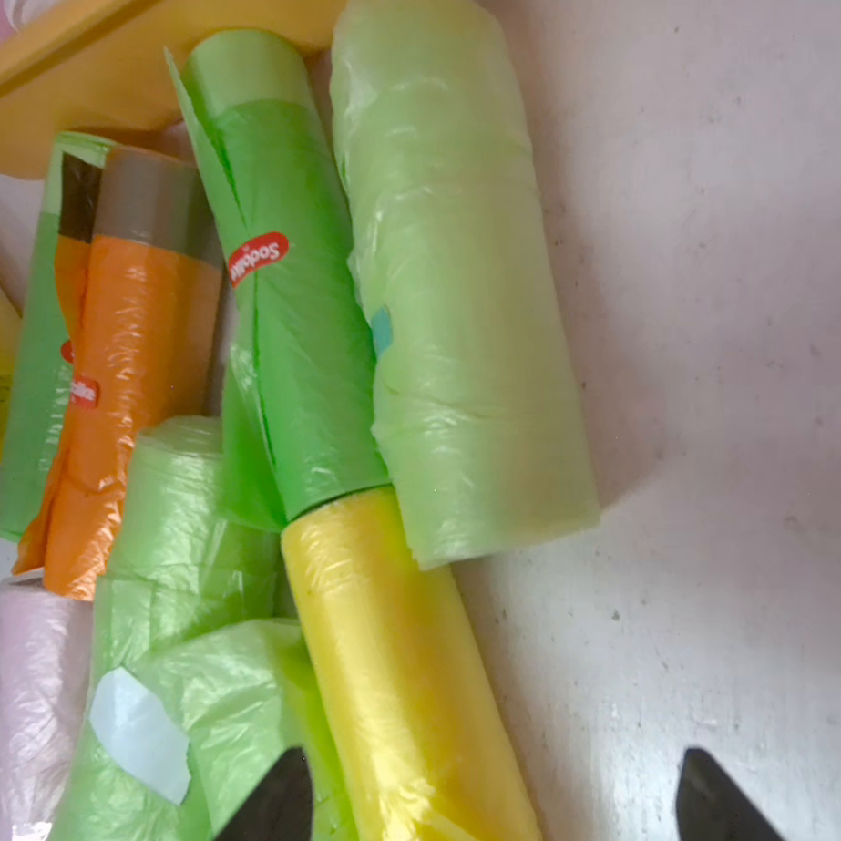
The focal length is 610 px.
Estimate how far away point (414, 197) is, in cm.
15.2
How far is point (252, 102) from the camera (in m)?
0.191
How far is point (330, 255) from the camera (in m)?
0.185
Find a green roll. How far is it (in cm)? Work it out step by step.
Position in the image: (480, 433)
Opposite edges: (358, 288), (547, 252)
Apparent span = √((547 − 358)² + (288 − 252)²) = 192 px
Physical span ≈ 5.0 cm
Distance = focal length × physical span ÷ apparent span = 610 × 5.0 ÷ 192 = 15.9 cm
